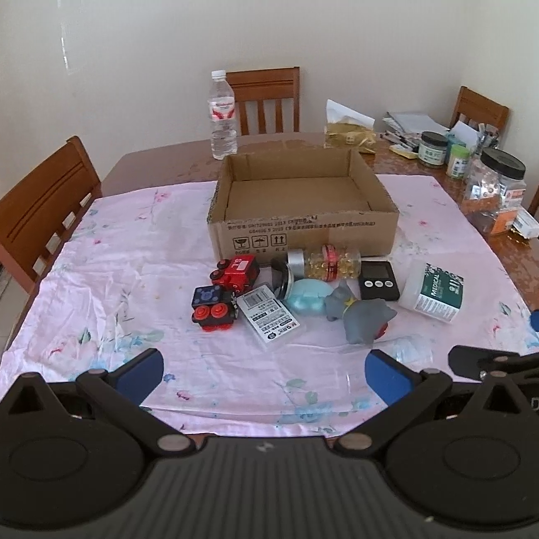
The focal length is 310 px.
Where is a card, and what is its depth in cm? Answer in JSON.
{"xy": [270, 316], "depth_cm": 35.0}
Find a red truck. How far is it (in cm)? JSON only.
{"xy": [236, 272], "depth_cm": 37.3}
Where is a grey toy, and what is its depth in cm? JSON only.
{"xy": [361, 313], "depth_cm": 31.2}
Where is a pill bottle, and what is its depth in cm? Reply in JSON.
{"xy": [324, 263], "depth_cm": 37.2}
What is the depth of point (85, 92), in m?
1.13
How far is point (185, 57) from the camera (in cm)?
110.3
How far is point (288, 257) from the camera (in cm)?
37.9
